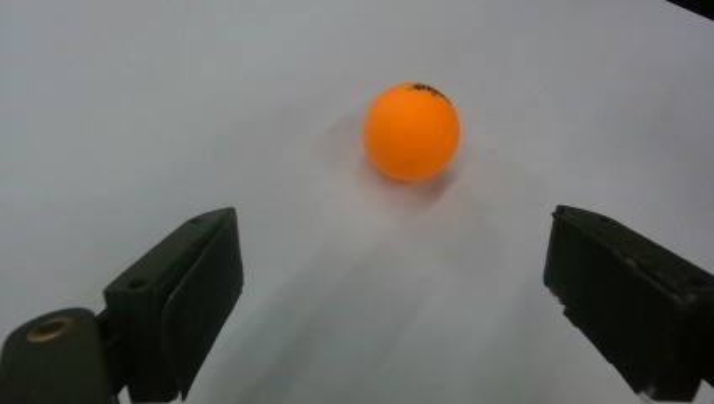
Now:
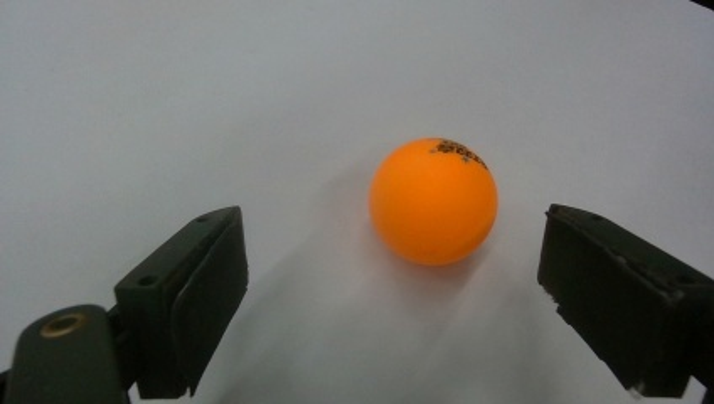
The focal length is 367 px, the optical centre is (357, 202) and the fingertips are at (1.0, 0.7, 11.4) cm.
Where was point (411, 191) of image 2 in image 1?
[394, 119]
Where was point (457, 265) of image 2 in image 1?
[430, 179]
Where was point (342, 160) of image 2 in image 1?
[339, 113]
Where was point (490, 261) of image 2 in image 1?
[459, 185]
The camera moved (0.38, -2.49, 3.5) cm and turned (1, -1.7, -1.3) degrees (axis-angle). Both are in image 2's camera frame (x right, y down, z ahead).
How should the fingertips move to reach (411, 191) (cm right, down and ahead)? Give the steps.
In image 1: (394, 119)
Lens distortion: small
Without the rotation = (394, 119) rotated by (-1, 1.7, 1.3) degrees = (407, 126)
Parallax in y = 126 - 191 = -65 px
Pixels from centre = 126 - 202 = -76 px
Depth = (focal length * move down - pixels from centre * move ahead) / parallax = (367 * (-2.49) - (-76) * 3.5) / (-65) = (-913.83 - (-266)) / (-65) = -647.83 / (-65) = 10.0 cm
Right of the camera = (x - centre x) * depth / focal length = (411 - 357) * 10.0 / 367 = 1.5 cm
Down from the camera = (y - centre y) * depth / focal length = (191 - 202) * 10.0 / 367 = -0.3 cm
From the fingertips = (right, down, depth) - fingertips = (1.5, -0.3, 10.0) - (1.0, 0.7, 11.4) = (0.5, -1.0, -1.4) cm
Between the fingers? maybe
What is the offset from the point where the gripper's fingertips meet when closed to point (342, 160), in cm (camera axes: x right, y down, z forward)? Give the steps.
In image 1: (339, 113)
Lens distortion: small
Without the rotation = (339, 113) rotated by (-1, 1.7, 1.3) degrees = (352, 120)
Parallax in y = 120 - 160 = -40 px
Pixels from centre = 120 - 202 = -82 px
Depth = (focal length * move down - pixels from centre * move ahead) / parallax = (367 * (-2.49) - (-82) * 3.5) / (-40) = (-913.83 - (-287)) / (-40) = -626.83 / (-40) = 15.7 cm
Right of the camera = (x - centre x) * depth / focal length = (342 - 357) * 15.7 / 367 = -0.6 cm
Down from the camera = (y - centre y) * depth / focal length = (160 - 202) * 15.7 / 367 = -1.8 cm
From the fingertips = (right, down, depth) - fingertips = (-0.6, -1.8, 15.7) - (1.0, 0.7, 11.4) = (-1.6, -2.5, 4.3) cm
Between the fingers? no
